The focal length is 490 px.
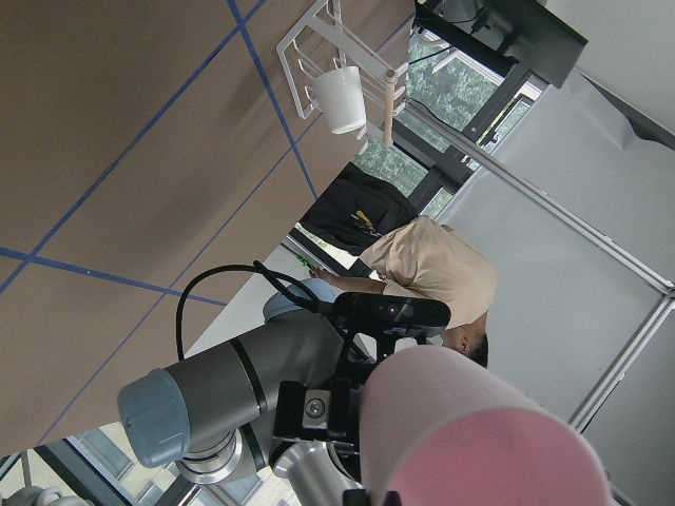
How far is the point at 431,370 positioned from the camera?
21.7cm

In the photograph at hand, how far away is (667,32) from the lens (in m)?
2.164

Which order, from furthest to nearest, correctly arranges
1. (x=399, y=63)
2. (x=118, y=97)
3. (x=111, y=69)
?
(x=399, y=63) → (x=118, y=97) → (x=111, y=69)

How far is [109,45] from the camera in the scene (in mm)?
492

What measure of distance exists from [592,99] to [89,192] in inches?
115.44

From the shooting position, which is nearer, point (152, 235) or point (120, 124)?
point (120, 124)

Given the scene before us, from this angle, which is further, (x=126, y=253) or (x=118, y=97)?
(x=126, y=253)

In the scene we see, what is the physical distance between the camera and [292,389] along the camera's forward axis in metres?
0.300

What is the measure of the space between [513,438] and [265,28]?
2.098ft

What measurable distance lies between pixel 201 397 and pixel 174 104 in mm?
387

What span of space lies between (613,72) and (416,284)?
5.887 feet

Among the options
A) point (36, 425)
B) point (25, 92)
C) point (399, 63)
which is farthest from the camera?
point (399, 63)

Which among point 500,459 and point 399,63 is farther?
point 399,63

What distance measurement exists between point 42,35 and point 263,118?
44.1 centimetres

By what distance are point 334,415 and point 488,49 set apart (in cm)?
110.0

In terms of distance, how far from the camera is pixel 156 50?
54.6cm

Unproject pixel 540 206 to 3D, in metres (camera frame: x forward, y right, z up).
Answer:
(1.356, 0.560, 0.138)

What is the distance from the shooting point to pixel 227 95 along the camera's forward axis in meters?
0.715

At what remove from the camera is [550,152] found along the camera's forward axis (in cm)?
281.4

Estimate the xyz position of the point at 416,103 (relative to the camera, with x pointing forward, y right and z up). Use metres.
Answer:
(1.415, 0.225, 0.439)

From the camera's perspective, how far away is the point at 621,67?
2.523 metres

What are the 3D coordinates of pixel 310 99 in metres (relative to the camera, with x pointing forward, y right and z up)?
(0.921, -0.051, 0.293)

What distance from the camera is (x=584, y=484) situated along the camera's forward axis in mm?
197
